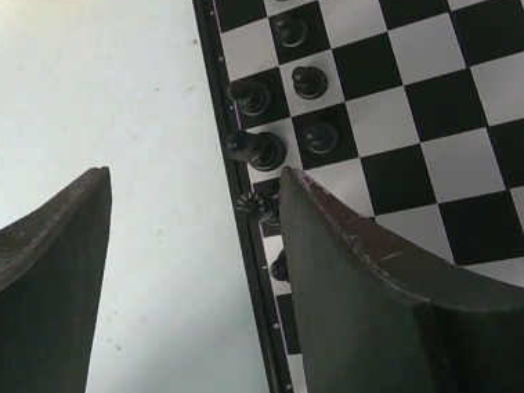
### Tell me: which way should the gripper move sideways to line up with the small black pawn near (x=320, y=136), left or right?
right

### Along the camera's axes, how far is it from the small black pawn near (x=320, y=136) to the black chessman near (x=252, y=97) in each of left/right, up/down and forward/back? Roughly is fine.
4 centimetres to the left, 2 centimetres up, 2 centimetres forward

